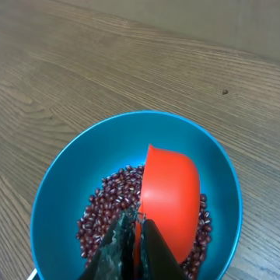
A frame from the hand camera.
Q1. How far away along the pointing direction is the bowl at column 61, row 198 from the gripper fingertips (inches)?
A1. The bowl at column 61, row 198: 4.7 inches.

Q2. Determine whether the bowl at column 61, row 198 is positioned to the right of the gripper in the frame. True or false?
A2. False

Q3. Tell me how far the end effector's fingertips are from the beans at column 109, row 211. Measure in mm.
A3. 155 millimeters.

